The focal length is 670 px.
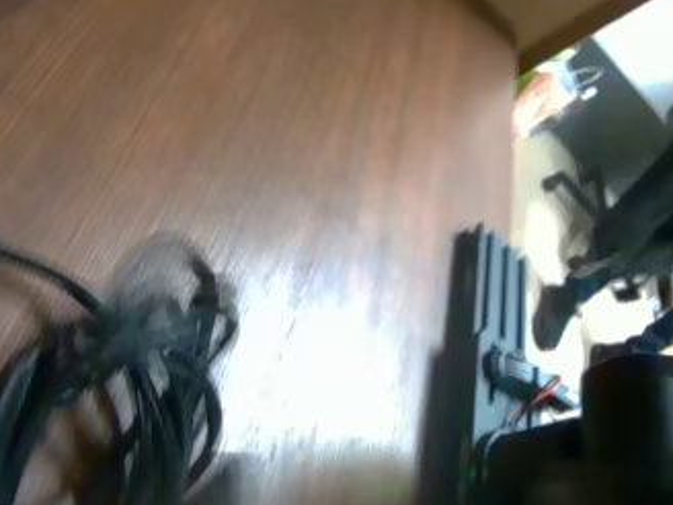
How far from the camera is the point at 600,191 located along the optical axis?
3.045 metres

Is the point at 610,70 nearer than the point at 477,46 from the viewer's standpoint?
No

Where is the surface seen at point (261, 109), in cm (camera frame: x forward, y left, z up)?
(43.0, 4.6, 9.0)

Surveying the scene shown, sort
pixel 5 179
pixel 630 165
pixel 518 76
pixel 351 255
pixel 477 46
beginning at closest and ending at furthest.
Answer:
pixel 5 179 < pixel 351 255 < pixel 477 46 < pixel 518 76 < pixel 630 165

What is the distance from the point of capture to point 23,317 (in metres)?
0.289

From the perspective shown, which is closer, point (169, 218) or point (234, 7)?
point (169, 218)

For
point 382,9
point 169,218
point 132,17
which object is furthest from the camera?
point 382,9

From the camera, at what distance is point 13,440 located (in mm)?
264

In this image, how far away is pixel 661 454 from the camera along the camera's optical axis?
0.284 meters

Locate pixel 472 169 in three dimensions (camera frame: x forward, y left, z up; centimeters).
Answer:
(57.9, -12.1, 7.3)

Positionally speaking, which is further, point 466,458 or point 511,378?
point 511,378

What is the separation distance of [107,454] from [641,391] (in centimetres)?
24.0

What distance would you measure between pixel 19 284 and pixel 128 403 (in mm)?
68

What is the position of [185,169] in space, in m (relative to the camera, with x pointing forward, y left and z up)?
(0.372, 0.080, 0.045)

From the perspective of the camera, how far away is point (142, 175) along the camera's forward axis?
353 millimetres

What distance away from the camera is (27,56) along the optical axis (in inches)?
13.28

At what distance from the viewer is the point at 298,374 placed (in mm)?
369

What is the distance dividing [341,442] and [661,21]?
266.3cm

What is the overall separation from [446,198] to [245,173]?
19.5 cm

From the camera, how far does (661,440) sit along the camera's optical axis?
286mm

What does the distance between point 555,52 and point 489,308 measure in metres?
0.431

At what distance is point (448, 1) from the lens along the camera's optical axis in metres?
0.676

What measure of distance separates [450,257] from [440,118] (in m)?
0.138
